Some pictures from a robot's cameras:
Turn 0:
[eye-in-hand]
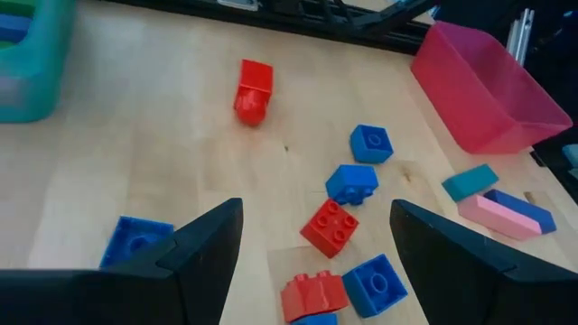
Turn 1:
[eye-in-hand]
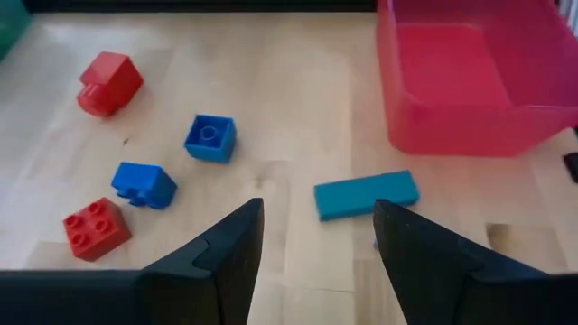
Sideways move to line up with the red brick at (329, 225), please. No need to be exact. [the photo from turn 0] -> Probably 19 mm to the right.
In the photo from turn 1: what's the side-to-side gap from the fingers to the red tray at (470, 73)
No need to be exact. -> 161 mm to the right or so.
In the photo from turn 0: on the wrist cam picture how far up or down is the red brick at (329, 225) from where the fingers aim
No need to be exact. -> The red brick at (329, 225) is 62 mm down.
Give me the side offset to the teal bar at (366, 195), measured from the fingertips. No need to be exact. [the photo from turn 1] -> It's 43 mm to the right.
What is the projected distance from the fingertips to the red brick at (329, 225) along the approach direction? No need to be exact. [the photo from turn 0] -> Something like 95 mm.
